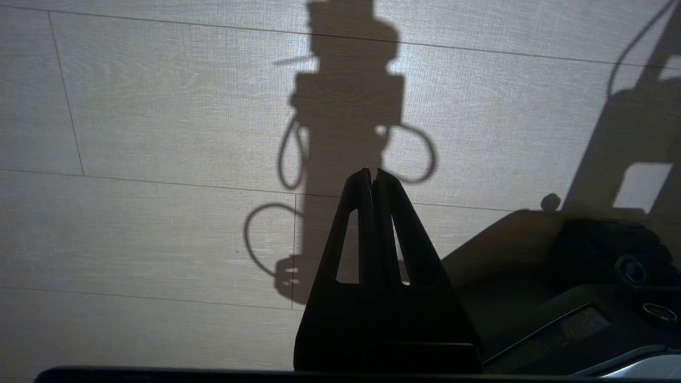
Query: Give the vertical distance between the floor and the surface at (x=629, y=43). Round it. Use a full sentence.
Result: Relative to the floor, the height of the surface at (x=629, y=43) is 0 in.
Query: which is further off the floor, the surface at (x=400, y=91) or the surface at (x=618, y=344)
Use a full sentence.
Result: The one that's higher is the surface at (x=618, y=344).
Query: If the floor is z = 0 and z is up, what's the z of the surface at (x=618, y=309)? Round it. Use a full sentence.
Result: The surface at (x=618, y=309) is 8 in above the floor.
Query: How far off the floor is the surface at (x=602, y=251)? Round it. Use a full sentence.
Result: Relative to the floor, the height of the surface at (x=602, y=251) is 4 in.
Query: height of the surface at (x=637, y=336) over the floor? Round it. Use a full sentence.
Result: Relative to the floor, the height of the surface at (x=637, y=336) is 9 in.
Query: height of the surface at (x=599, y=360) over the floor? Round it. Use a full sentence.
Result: Measured up from the floor, the surface at (x=599, y=360) is at 9 in.
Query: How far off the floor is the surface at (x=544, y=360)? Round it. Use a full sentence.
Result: Relative to the floor, the height of the surface at (x=544, y=360) is 8 in.
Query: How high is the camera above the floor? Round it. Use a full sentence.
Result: The camera is 17 in above the floor.
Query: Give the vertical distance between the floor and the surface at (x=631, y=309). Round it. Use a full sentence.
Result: Relative to the floor, the height of the surface at (x=631, y=309) is 8 in.
